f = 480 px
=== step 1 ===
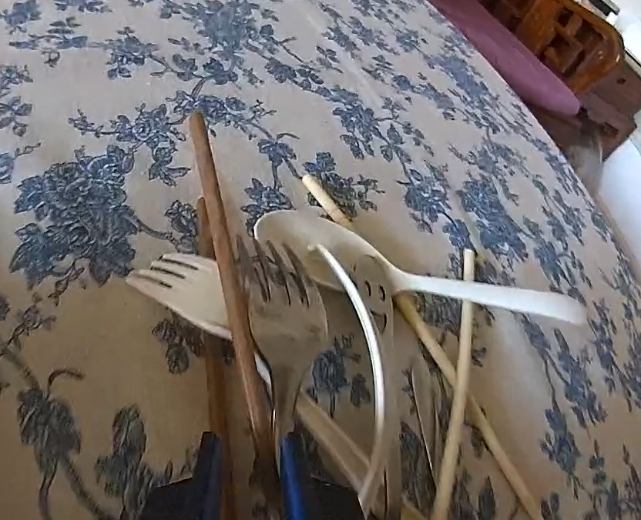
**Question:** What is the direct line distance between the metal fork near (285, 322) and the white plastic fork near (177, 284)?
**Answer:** Roughly 3.7 centimetres

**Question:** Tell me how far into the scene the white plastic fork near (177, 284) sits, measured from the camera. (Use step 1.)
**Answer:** Roughly 14.7 centimetres

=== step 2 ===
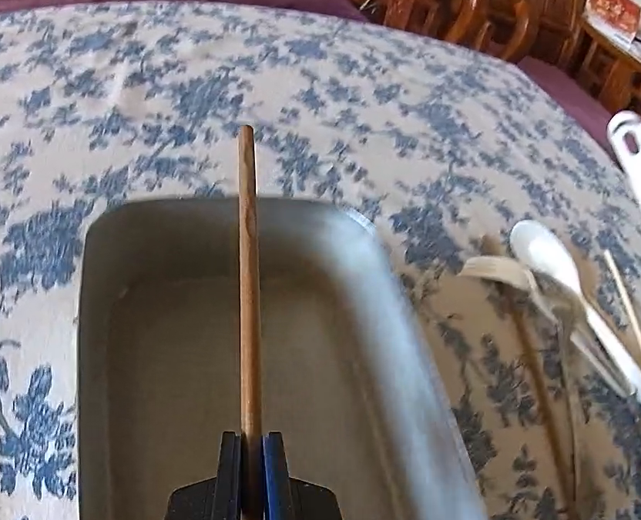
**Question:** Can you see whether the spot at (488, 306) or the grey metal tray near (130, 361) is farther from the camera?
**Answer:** The spot at (488, 306)

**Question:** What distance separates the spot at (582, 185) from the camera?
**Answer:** Roughly 47.4 centimetres

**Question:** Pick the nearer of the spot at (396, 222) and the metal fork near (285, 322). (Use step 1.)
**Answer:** The metal fork near (285, 322)

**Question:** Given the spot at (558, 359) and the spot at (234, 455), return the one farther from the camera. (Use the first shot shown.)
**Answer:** The spot at (558, 359)

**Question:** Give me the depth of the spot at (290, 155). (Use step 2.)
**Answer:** Roughly 33.4 centimetres

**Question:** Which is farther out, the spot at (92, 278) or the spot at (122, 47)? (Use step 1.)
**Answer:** The spot at (122, 47)

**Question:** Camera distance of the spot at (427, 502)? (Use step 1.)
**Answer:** Roughly 15.4 centimetres

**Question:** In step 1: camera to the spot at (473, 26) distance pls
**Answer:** Roughly 92.4 centimetres

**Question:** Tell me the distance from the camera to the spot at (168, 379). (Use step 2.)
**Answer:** Roughly 19.0 centimetres

